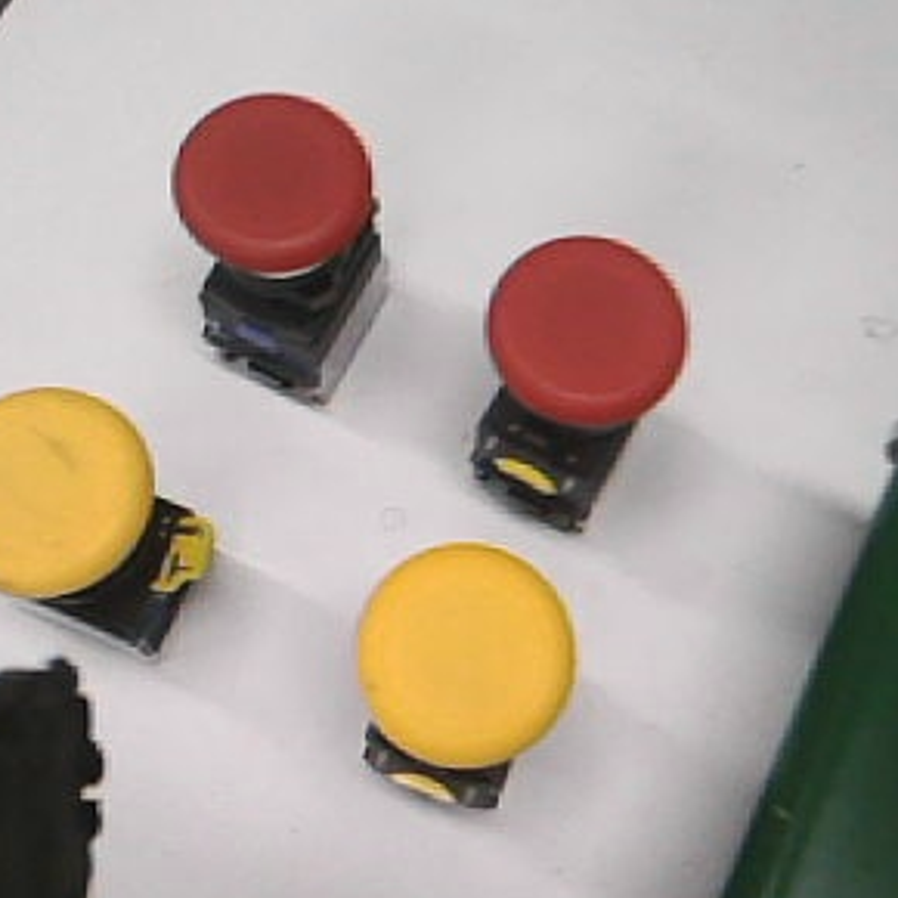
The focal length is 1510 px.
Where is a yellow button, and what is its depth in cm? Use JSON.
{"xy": [462, 639], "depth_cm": 25.9}
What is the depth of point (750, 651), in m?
0.335
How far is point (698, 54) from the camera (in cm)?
38.9
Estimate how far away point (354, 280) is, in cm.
32.7
